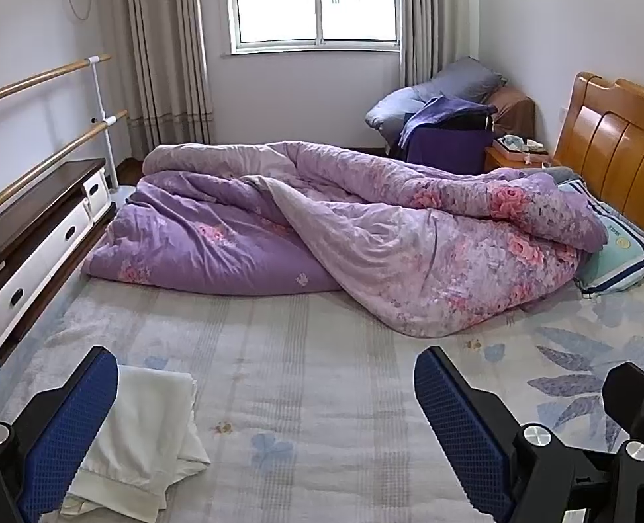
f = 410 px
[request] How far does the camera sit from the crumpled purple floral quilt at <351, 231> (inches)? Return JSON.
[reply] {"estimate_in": 44.9}
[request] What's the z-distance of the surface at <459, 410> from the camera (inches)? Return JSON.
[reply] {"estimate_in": 3.7}
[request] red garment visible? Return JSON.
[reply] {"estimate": false}
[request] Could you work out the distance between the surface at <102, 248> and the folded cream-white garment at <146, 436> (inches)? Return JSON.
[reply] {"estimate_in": 28.5}
